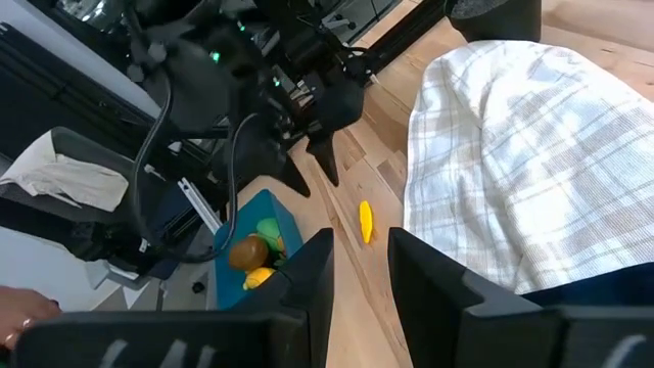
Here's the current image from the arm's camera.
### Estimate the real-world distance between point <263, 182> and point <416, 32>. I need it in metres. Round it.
About 0.43m.

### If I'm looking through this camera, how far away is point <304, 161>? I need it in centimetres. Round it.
About 65cm.

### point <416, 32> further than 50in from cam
No.

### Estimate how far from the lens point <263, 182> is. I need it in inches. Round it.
About 27in.

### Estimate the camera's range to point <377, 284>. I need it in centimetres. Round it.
About 40cm.

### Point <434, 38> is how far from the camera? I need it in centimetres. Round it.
About 62cm.

